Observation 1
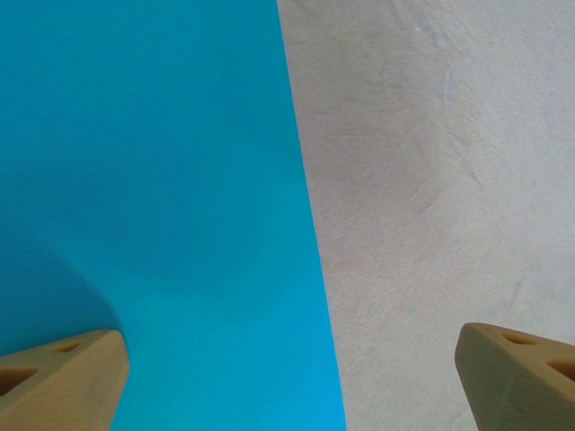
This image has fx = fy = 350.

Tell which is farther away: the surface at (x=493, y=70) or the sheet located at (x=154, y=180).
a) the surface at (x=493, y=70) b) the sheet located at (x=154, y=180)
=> a
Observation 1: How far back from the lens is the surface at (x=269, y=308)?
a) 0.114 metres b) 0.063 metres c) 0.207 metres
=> a
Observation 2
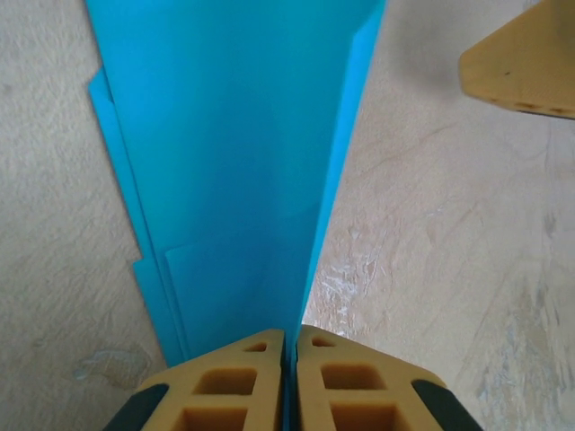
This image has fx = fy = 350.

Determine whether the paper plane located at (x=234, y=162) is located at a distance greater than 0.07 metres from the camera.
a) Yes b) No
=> a
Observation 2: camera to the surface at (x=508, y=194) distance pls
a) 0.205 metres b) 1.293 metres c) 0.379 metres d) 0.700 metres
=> a
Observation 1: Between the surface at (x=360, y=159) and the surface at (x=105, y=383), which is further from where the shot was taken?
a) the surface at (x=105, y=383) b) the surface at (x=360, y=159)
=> b
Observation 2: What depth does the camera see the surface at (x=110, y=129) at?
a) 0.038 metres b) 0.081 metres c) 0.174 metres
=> b
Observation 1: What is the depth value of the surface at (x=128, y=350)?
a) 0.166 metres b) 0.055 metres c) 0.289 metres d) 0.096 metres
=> d
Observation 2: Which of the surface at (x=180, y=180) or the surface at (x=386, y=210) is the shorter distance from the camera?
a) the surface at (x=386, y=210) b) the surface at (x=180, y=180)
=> b
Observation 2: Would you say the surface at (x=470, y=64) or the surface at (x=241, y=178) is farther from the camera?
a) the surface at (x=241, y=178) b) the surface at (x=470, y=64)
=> b
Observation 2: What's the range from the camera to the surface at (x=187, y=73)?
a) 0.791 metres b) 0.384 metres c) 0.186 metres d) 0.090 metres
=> d
